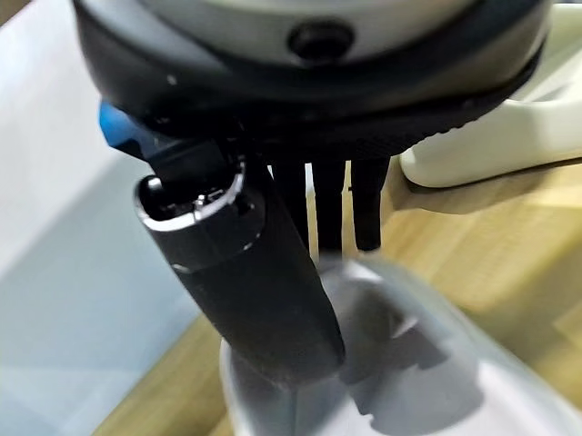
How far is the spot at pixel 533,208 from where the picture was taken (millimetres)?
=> It's about 125 mm away.
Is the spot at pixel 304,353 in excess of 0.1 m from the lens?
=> nope
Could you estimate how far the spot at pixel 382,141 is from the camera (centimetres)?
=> It's 6.4 cm away.
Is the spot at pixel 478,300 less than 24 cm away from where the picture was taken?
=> yep
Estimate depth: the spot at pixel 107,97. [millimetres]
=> 53 mm from the camera.
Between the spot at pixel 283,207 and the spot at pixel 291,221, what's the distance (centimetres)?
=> Around 0.5 cm.
